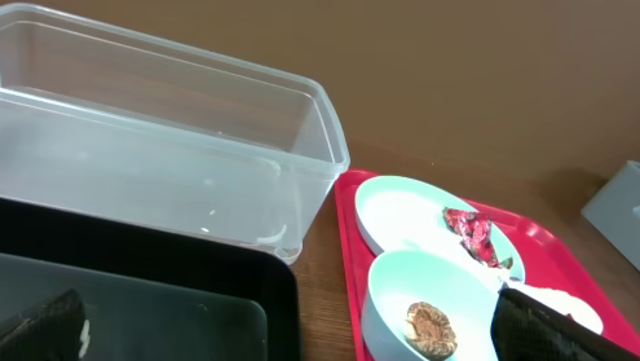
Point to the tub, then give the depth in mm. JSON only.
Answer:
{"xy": [124, 135], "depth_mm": 274}

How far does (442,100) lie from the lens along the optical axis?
24.83 inches

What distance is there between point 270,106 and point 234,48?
155 millimetres

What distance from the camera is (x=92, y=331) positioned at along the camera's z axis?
25.1 centimetres

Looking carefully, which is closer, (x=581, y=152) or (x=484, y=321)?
(x=484, y=321)

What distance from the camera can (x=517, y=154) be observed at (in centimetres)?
69.5

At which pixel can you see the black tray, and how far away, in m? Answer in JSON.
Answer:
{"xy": [137, 303], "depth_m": 0.278}

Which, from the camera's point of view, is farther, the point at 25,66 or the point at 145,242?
the point at 25,66

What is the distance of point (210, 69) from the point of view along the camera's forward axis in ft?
1.410

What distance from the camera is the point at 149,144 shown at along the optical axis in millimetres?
280

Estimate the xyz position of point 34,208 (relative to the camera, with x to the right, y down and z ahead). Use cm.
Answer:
(-18.6, 1.9, 26.1)

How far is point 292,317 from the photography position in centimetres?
27.5

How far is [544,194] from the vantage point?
2.295 ft

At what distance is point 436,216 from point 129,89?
1.230 ft

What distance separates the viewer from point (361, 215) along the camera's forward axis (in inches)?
17.47

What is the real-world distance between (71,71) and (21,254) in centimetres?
22.5

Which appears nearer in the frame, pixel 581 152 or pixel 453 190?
pixel 453 190

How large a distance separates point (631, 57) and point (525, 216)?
0.911 feet

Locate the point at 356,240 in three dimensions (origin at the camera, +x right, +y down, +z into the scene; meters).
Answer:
(0.035, 0.058, 0.418)
